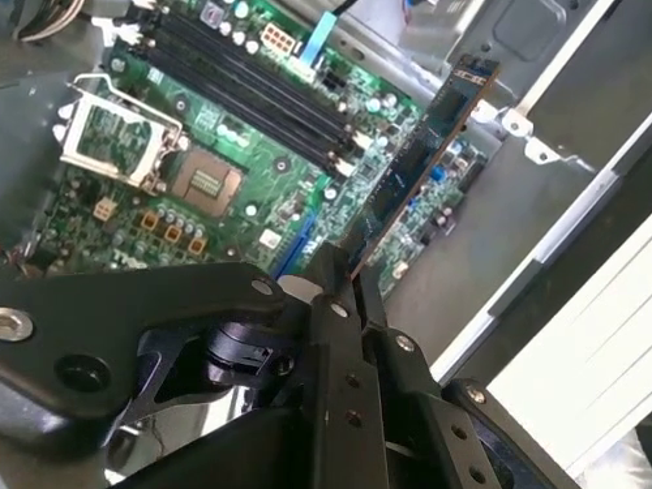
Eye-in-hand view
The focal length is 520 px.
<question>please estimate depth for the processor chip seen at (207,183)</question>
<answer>around 35.8 centimeters</answer>
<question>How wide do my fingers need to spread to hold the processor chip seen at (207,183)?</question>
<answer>around 3.9 centimeters</answer>
